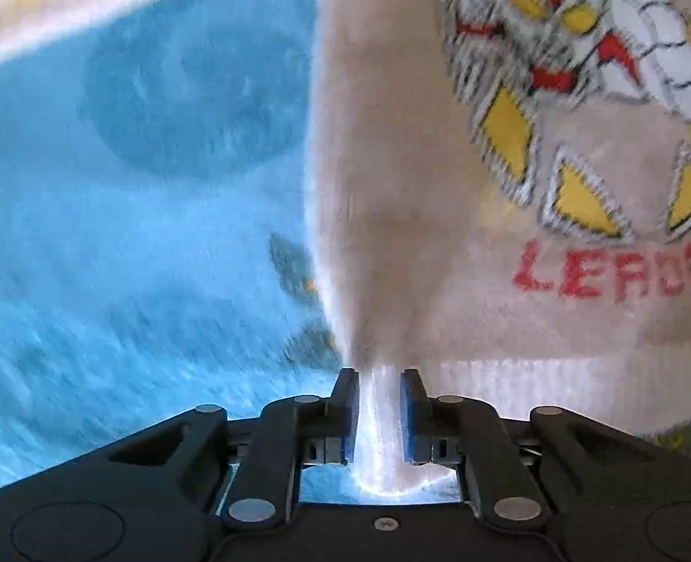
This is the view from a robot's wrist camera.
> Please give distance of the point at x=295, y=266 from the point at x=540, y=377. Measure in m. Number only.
0.125
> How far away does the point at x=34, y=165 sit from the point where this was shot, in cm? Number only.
22.9
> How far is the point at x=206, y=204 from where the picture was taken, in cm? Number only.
22.3
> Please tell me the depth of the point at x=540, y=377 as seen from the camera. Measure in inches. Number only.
7.4
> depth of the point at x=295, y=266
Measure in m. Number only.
0.218
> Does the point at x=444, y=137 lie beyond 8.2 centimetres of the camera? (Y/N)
Y
